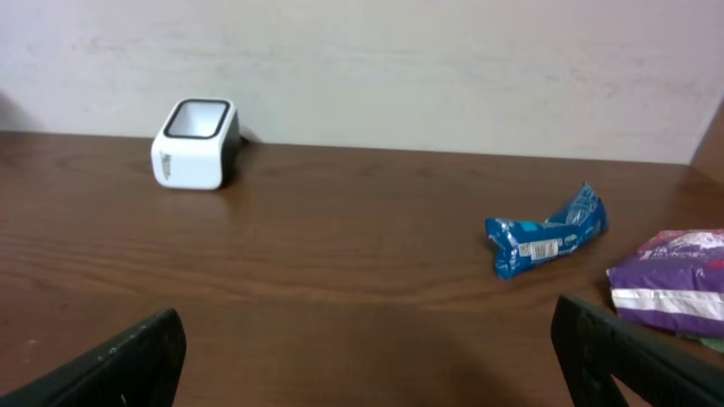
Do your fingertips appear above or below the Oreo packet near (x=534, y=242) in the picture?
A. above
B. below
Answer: B
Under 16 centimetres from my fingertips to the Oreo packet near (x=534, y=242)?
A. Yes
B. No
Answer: B
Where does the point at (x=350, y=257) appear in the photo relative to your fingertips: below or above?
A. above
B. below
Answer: A
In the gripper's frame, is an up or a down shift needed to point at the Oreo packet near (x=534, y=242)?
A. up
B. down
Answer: B
